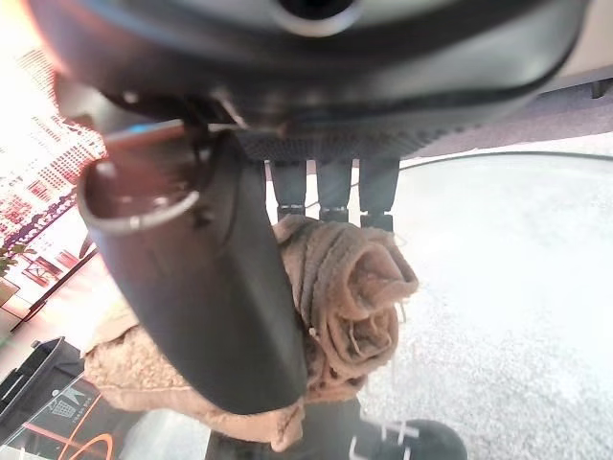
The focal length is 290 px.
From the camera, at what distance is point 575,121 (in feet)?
2.15

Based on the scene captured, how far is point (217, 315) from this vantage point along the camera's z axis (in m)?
0.08

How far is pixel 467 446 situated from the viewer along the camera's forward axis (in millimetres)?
370

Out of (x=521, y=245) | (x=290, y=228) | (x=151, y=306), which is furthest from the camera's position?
(x=521, y=245)

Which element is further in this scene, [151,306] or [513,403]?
[513,403]

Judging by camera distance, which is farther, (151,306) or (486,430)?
(486,430)

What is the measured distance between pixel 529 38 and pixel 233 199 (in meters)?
0.06

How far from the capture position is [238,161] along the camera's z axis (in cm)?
7.2

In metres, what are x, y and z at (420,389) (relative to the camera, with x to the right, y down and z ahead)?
(0.184, 0.236, 0.454)

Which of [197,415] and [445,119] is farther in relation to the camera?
[197,415]

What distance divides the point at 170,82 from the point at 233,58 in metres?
0.01

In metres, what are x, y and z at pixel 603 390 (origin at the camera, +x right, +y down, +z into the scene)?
(0.363, 0.183, 0.339)

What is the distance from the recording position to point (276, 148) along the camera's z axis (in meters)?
0.07

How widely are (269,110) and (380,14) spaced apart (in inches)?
0.94

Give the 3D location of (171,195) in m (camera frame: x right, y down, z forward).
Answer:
(-0.030, -0.010, 0.065)

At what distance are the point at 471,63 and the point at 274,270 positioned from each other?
68 mm

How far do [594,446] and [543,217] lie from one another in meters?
0.40

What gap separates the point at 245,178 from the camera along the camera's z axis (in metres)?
0.07

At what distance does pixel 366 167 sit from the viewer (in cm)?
10.8

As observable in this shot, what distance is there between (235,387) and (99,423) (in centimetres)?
88.7

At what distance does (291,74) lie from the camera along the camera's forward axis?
0.162ft

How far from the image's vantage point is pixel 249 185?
0.250ft

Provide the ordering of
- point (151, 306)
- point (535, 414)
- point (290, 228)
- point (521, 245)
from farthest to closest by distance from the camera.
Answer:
point (521, 245) → point (535, 414) → point (290, 228) → point (151, 306)
